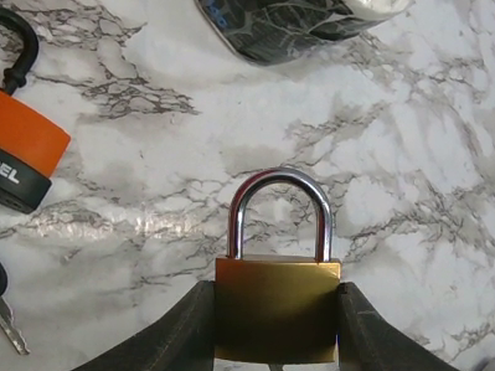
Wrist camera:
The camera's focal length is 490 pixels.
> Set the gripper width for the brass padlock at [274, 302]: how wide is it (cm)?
~3.6 centimeters
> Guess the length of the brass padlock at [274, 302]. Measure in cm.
~5.7 centimeters
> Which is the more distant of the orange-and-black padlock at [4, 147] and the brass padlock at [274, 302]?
The orange-and-black padlock
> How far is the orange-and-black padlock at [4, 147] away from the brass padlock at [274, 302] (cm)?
~15.2 centimeters
